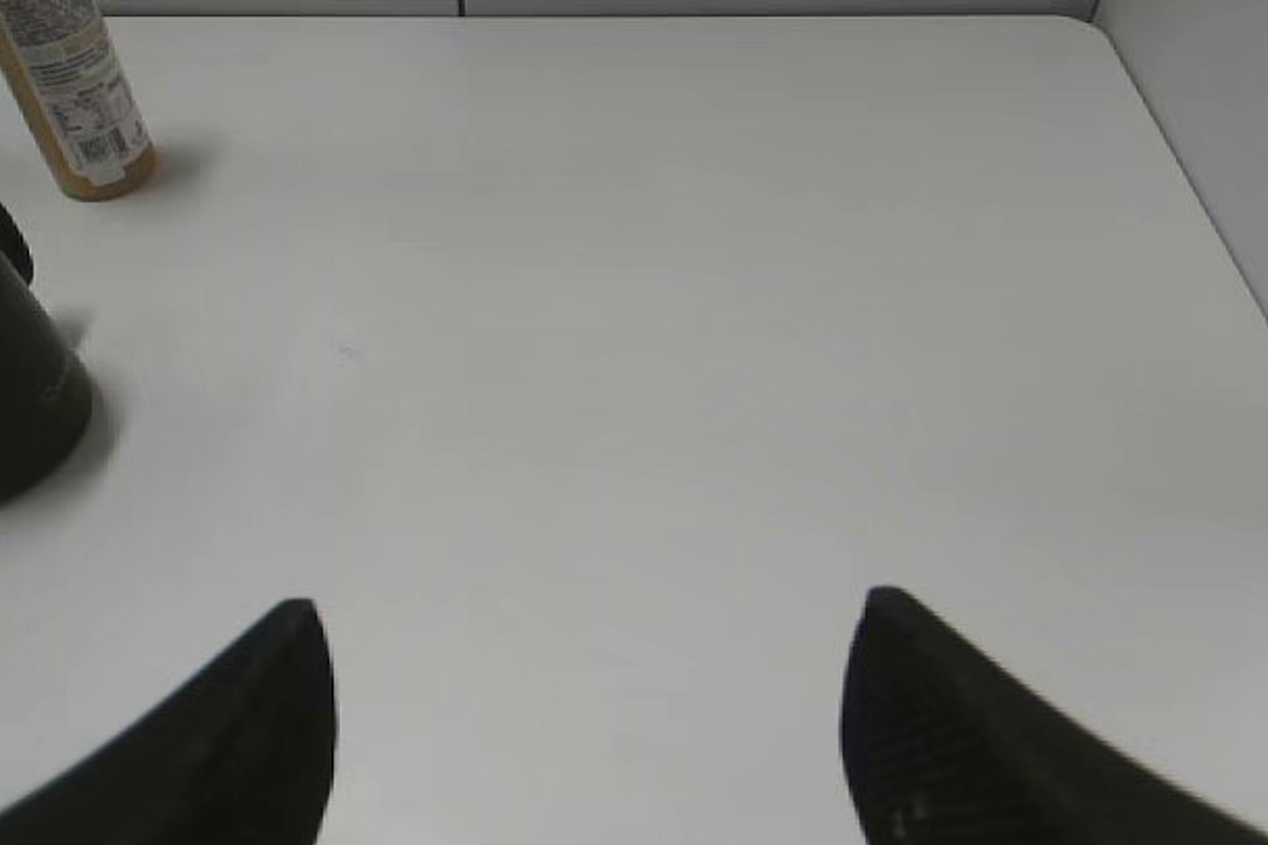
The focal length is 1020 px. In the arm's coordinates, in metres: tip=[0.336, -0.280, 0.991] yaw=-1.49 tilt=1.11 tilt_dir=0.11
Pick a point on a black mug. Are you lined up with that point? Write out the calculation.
Black mug: pixel (9, 384)
Going straight down, the gripper lands: below the picture
Gap right in the picture ≈ -0.217 m
Gap up in the picture ≈ 0.207 m
Picture right, in the arm's axes = (cos(yaw), sin(yaw)) = (cos(-1.49), sin(-1.49)) = (0.081, -0.997)
Picture up, in the arm's axes = (-sin(yaw), cos(yaw)) = (0.997, 0.081)
Move = gap right × picture right + gap up × picture up = -0.217 × (0.081, -0.997) + 0.207 × (0.997, 0.081) = (0.189, 0.233) m
Goal = tip + move = (0.336, -0.280) + (0.189, 0.233) = (0.525, -0.047) m
Length of the move = √(0.189² + 0.233²) = 0.300 m
Lined up (within 0.02 m)? 0.300 ≥ 0.02, so no
